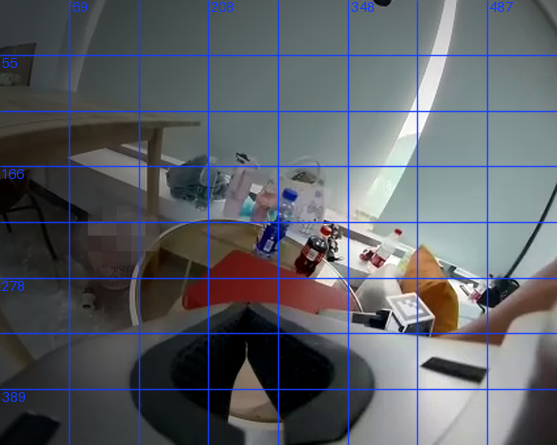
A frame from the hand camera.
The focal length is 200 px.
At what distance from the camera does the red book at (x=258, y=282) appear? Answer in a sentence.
It's 382mm away.
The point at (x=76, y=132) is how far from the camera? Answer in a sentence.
I'd estimate 161mm.
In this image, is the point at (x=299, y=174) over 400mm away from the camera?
Yep
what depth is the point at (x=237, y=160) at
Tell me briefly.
716mm, roughly.
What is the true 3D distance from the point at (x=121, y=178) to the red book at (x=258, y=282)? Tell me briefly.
825mm
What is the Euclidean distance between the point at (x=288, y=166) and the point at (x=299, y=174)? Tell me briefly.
Close to 63mm.
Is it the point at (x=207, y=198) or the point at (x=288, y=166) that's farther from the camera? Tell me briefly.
The point at (x=288, y=166).
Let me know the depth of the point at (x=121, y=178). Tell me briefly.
Estimated at 727mm.
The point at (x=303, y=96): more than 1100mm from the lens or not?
Nope
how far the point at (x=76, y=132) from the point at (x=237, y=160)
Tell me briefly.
About 578mm apart.
